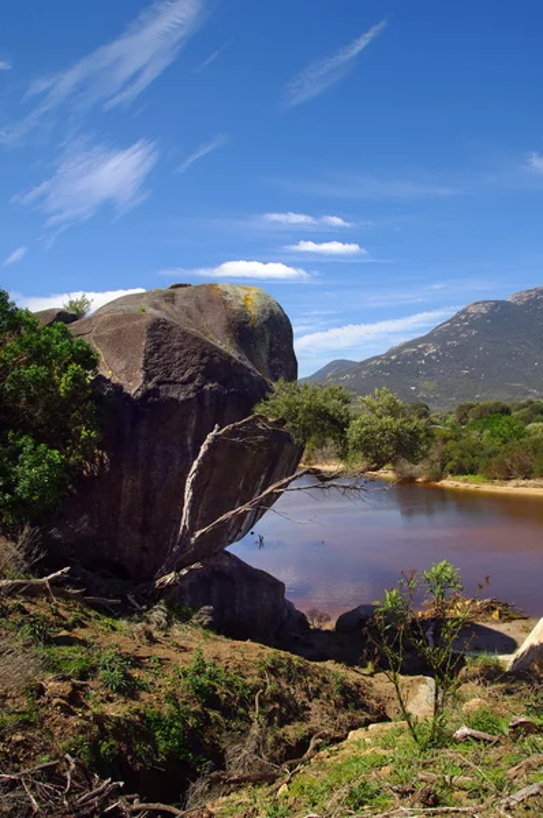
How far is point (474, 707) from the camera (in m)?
9.11
